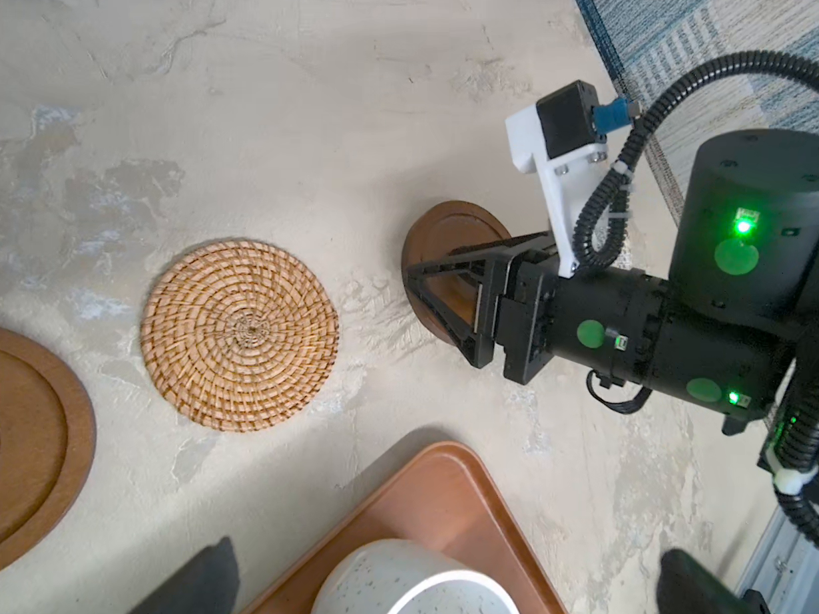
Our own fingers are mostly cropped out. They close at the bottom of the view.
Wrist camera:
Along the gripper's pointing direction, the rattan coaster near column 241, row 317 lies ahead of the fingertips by 17.8 cm.
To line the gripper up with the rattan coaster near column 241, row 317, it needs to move 11.8 cm left.
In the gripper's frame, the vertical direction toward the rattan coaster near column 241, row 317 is down.
